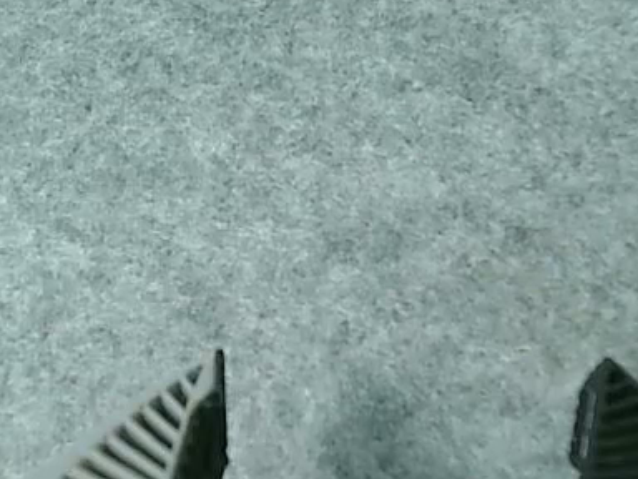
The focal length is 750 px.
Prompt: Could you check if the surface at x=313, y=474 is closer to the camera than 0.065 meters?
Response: no

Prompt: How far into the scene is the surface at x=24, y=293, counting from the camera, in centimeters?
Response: I'd say 17.8 centimeters.

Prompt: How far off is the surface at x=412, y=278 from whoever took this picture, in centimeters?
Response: 16.8 centimeters.

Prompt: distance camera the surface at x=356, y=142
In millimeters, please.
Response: The camera is 184 millimeters from the surface at x=356, y=142.

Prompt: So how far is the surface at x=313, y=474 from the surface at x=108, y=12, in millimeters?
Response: They're about 138 millimeters apart.

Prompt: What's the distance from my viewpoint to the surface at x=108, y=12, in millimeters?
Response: I'd say 210 millimeters.

